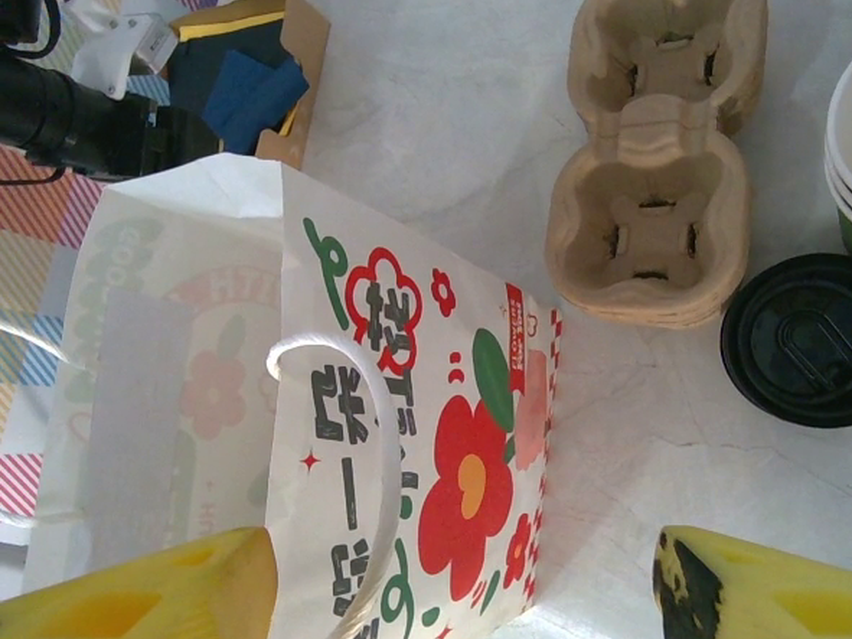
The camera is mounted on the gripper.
forward gripper travel left to the cardboard cup carrier	261 mm
forward gripper travel left to the white paper bag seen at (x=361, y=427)	98 mm
forward gripper travel left to the black lid	207 mm
